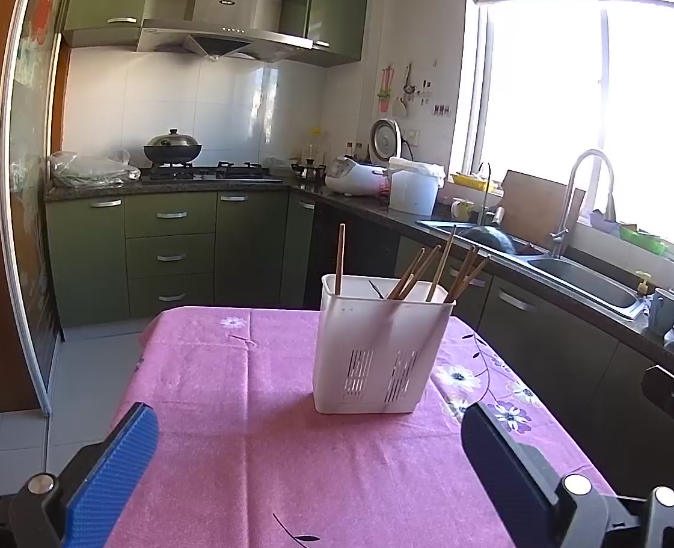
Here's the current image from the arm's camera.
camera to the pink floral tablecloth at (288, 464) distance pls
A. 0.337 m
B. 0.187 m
A.
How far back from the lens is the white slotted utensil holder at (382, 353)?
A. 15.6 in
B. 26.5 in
A.
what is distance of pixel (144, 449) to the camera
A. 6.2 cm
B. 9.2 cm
B.
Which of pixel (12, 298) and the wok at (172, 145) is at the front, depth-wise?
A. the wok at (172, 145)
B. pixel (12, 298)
B.
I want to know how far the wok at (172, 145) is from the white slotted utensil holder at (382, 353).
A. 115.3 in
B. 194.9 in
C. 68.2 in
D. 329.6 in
C.
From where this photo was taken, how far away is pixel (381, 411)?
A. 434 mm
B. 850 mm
A.
